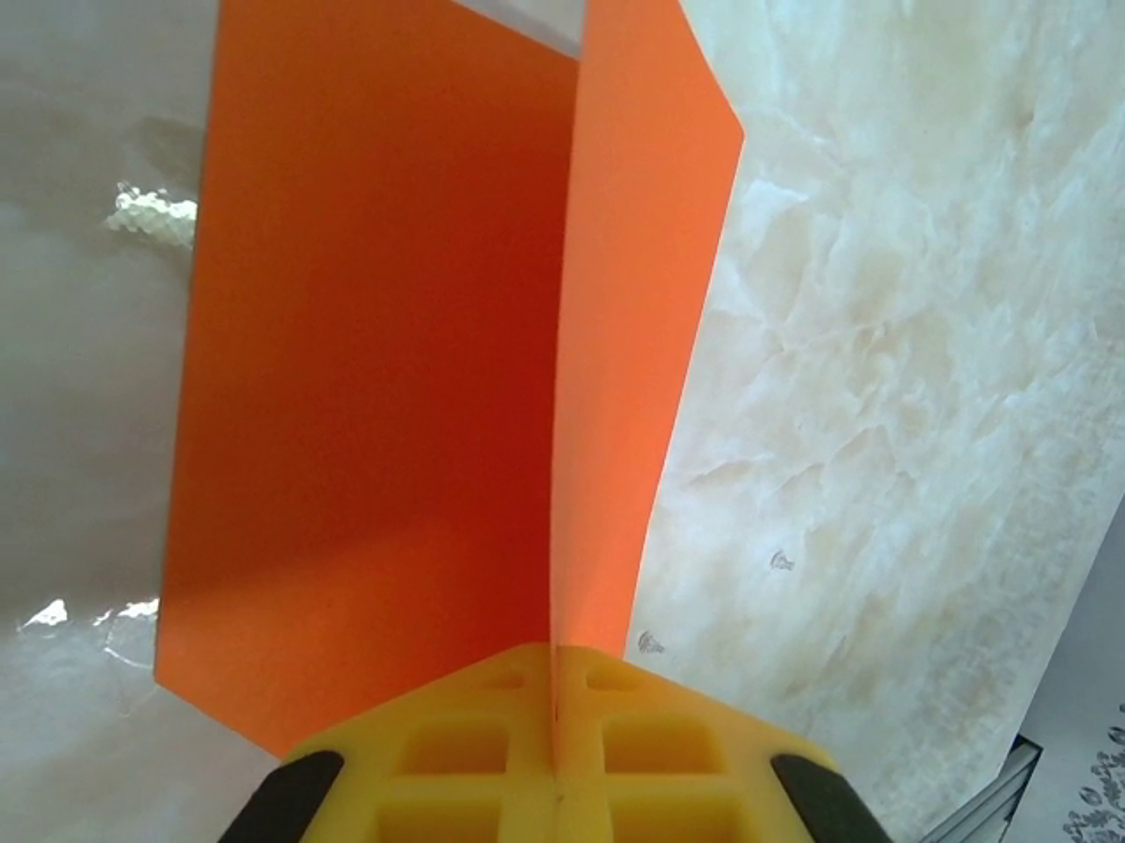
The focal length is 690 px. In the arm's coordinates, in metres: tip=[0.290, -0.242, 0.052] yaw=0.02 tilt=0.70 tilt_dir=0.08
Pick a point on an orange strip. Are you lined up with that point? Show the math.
Orange strip: pixel (357, 531)
Going straight down, the gripper lands at: (419, 559)
Offset right in the image ~ -0.011 m
Offset up in the image ~ 0.009 m
Image right, in the arm's axes = (cos(yaw), sin(yaw)) = (cos(0.02), sin(0.02)) = (1.000, 0.020)
Image up, in the arm's axes = (-sin(yaw), cos(yaw)) = (-0.020, 1.000)
Move = offset right * image right + offset up * image up = -0.011 * (1.000, 0.020) + 0.009 * (-0.020, 1.000) = (-0.011, 0.009) m
Goal = tip + move = (0.290, -0.242) + (-0.011, 0.009) = (0.279, -0.233) m
Distance to move = sqrt((-0.011)**2 + 0.009**2) = 0.014 m
Lined up (within 0.02 m)? 0.014 < 0.02, so yes
